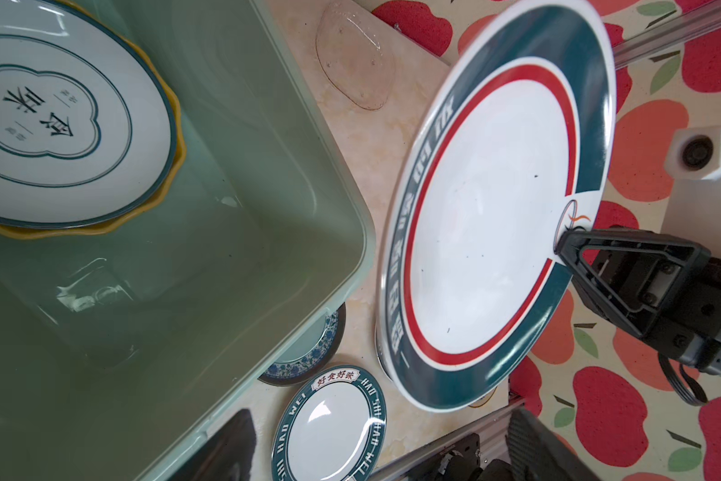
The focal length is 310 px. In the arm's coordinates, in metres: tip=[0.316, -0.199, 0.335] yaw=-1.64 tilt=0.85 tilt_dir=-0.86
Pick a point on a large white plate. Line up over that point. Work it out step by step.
Large white plate: at (497, 202)
Going straight down, the gripper lands at: (230, 337)
Gap right in the image ≈ 0.081 m
Gap up in the image ≈ 0.078 m
Image right, in the arm's axes = (cos(yaw), sin(yaw)) = (cos(-1.64), sin(-1.64)) = (-0.069, -0.998)
Image up, in the arm's axes = (-sin(yaw), cos(yaw)) = (0.998, -0.069)
Move = gap right * image right + gap up * image up = 0.081 * (-0.069, -0.998) + 0.078 * (0.998, -0.069) = (0.072, -0.086) m
Target = tip + move = (0.316, -0.199) + (0.072, -0.086) = (0.388, -0.285) m
Length of the move = sqrt(0.072^2 + (-0.086)^2) = 0.112 m
Already lined up (within 0.02 m)? 0.112 >= 0.02, so no
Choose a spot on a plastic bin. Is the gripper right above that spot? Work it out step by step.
Plastic bin: at (191, 264)
Going straight down, the gripper lands at: (230, 337)
Gap right in the image ≈ -0.012 m
Gap up in the image ≈ 0.058 m
Image right, in the arm's axes = (cos(yaw), sin(yaw)) = (cos(-1.64), sin(-1.64)) = (-0.069, -0.998)
Image up, in the arm's axes = (-sin(yaw), cos(yaw)) = (0.998, -0.069)
Move = gap right * image right + gap up * image up = -0.012 * (-0.069, -0.998) + 0.058 * (0.998, -0.069) = (0.059, 0.008) m
Target = tip + move = (0.316, -0.199) + (0.059, 0.008) = (0.375, -0.191) m
Length of the move = sqrt(0.059^2 + 0.008^2) = 0.060 m
Lined up (within 0.02 m)? 0.060 >= 0.02, so no
